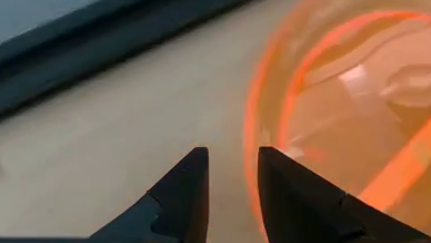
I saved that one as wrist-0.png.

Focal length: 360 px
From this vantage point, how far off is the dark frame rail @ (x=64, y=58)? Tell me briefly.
Approximately 11.6 cm.
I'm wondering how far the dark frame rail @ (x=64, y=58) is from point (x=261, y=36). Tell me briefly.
About 7.5 cm, straight-line.
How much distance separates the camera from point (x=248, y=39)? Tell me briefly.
Roughly 14.2 cm from the viewpoint.
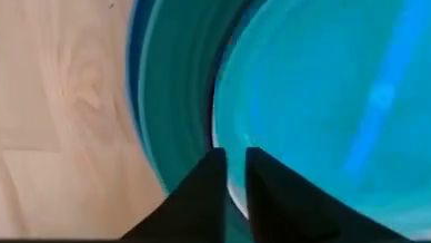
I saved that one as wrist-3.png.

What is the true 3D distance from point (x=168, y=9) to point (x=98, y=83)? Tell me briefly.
Straight line: 8.5 cm.
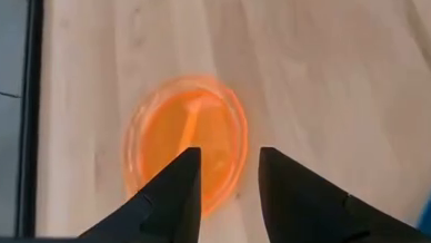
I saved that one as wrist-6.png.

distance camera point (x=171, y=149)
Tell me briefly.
40.2 cm or so.
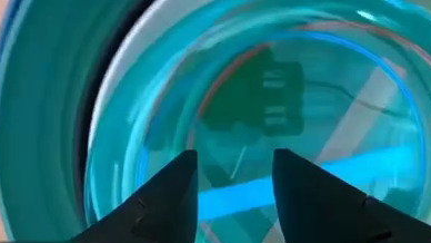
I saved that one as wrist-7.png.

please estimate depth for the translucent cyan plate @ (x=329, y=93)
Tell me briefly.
15.2 cm.
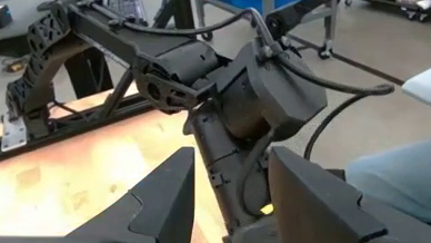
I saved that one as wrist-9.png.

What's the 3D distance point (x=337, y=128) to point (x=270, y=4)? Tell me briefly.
Around 90.0 cm, point to point.
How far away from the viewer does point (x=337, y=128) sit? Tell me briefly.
Approximately 215.2 cm.
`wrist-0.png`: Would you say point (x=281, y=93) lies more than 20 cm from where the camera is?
No.
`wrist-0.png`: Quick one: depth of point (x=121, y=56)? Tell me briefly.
Maybe 12.8 cm.
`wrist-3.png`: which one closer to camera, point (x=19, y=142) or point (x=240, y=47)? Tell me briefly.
Going with point (x=240, y=47).
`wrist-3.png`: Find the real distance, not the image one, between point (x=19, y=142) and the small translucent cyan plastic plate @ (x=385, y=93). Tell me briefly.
roughly 23.3 cm
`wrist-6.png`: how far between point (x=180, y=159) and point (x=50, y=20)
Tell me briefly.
Best guess: 58.2 cm.
